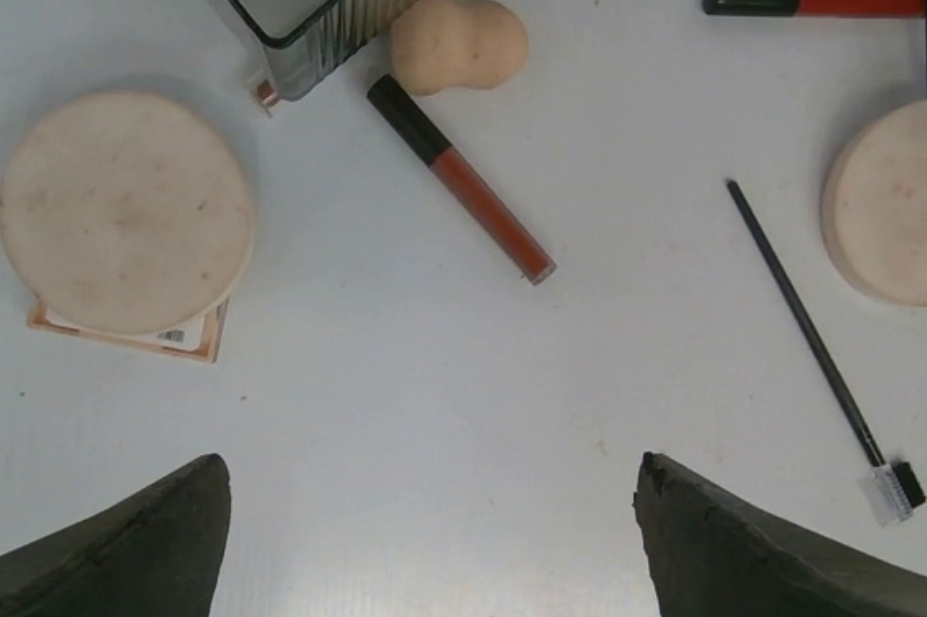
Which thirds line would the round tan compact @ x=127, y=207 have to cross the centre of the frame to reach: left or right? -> right
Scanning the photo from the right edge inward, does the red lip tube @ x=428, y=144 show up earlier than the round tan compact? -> yes
